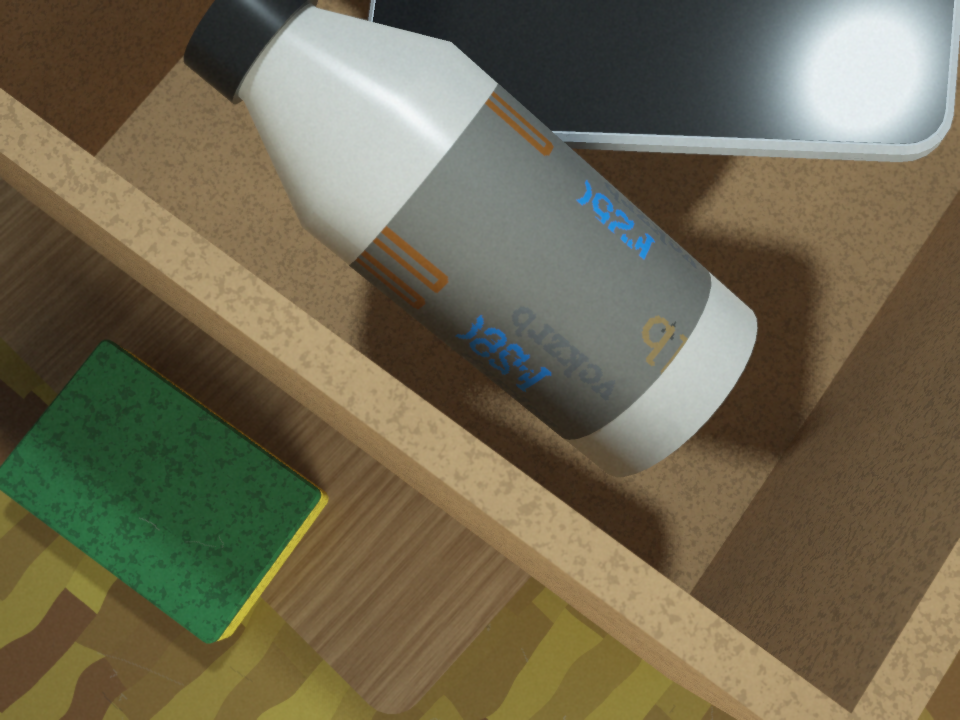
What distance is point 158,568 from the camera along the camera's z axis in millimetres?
318

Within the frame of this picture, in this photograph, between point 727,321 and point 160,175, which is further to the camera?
point 160,175

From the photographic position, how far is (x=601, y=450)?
22.1cm

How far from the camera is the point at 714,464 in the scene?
352mm

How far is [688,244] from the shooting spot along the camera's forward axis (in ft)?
1.21

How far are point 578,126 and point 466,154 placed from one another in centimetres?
4.8

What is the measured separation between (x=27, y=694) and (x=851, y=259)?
13.47 inches

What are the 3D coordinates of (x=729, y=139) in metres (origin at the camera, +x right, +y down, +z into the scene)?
(0.058, -0.052, 0.223)

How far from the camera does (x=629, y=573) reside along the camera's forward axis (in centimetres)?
18.0

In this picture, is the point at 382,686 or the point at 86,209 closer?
the point at 86,209

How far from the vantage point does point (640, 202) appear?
1.219ft

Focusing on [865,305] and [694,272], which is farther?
[865,305]

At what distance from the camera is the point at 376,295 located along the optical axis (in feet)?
1.19

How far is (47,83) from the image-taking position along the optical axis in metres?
0.32

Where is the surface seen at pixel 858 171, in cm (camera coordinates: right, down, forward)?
(14.9, -7.4, 37.6)

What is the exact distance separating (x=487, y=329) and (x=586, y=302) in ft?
0.07

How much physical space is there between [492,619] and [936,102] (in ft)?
0.72

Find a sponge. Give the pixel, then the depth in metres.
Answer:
[161, 491], 0.323 metres
